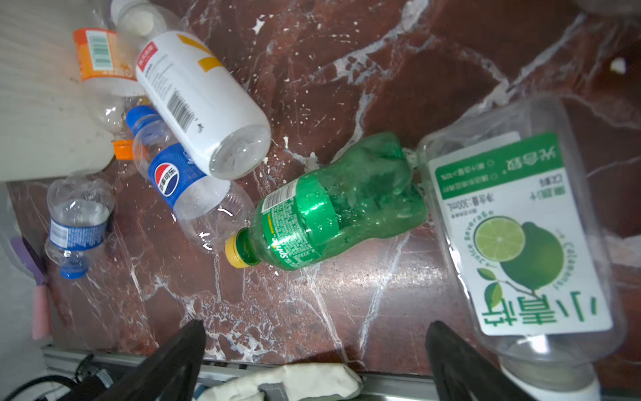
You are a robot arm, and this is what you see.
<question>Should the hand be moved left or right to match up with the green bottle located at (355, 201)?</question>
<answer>right</answer>
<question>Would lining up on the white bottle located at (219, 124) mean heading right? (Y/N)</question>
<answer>N.</answer>
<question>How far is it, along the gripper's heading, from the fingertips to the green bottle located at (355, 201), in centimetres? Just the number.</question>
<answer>5.6</answer>
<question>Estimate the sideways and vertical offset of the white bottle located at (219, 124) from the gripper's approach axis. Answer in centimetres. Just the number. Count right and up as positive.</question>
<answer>[-6.6, 6.3]</answer>
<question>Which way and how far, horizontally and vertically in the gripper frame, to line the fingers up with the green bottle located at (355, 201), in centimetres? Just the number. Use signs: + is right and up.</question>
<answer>[2.4, 2.9]</answer>
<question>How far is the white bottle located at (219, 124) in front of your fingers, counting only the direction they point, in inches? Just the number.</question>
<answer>3.8</answer>
